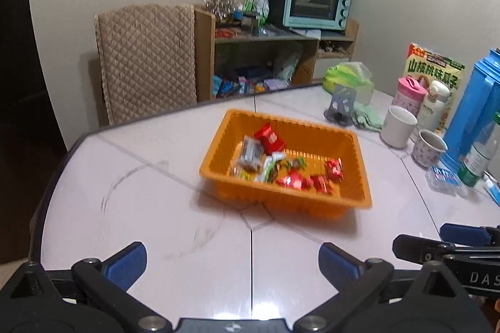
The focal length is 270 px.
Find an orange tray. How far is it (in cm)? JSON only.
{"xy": [316, 142], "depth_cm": 54.8}
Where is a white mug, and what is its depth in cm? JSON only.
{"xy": [399, 124], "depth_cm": 56.8}
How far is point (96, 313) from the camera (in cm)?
5.9
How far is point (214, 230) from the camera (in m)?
0.42
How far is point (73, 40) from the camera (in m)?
1.03
